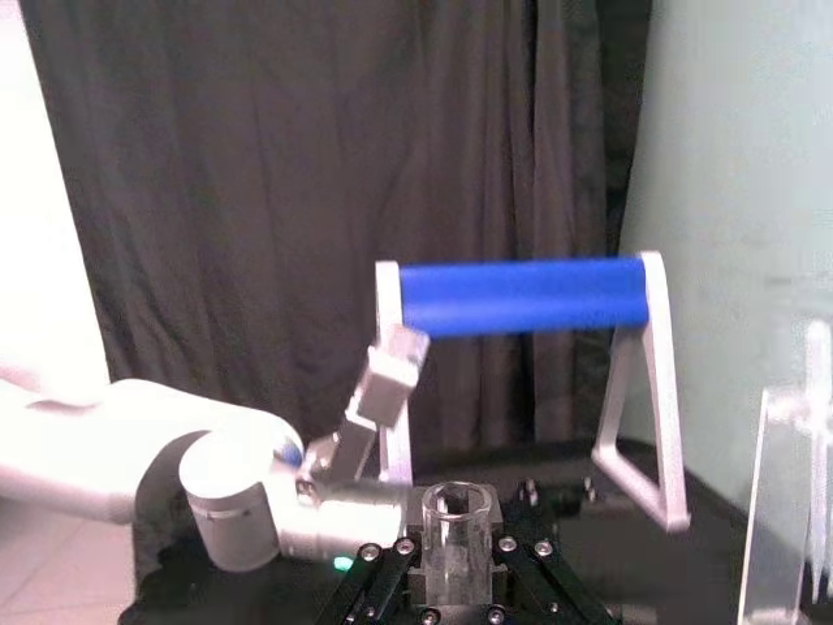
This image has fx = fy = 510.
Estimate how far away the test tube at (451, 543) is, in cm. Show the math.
True size ~ 1.9 cm
Opposite edges: (423, 543), (491, 543)
Size in the image = 491 - 423 = 68 px
Distance from the camera = focal length * true size / size in the image = 510 * 1.9 / 68 = 14.2 cm
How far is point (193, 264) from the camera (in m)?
1.197
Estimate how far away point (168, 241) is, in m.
1.193
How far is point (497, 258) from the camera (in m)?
1.009
